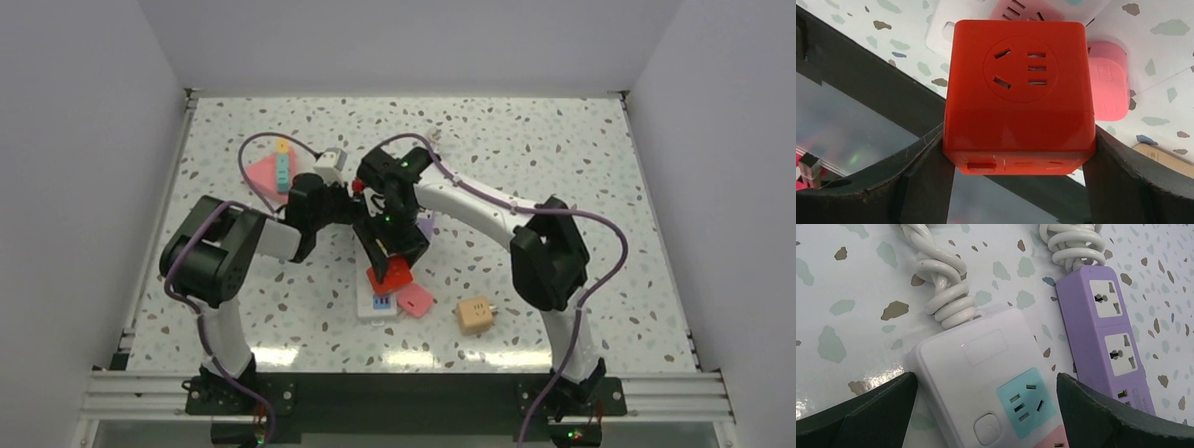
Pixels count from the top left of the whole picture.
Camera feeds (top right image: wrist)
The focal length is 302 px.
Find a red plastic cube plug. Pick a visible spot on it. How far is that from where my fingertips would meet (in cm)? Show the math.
Where the fingertips would meet: at (1019, 125), depth ≈ 14.9 cm
Red plastic cube plug: at (1017, 85), depth ≈ 12.1 cm
Ahead = object depth - fingertip depth = 12.1 - 14.9 = -2.8 cm
Right of the fingertips ≈ -0.1 cm
Down from the fingertips ≈ -2.0 cm
Total distance = √(ahead² + right² + down²) = √((-2.8)² + (-0.1)² + (-2.0)²) = 3.4 cm
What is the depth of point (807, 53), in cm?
33.2
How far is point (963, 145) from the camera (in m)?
0.111
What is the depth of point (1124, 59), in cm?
19.5
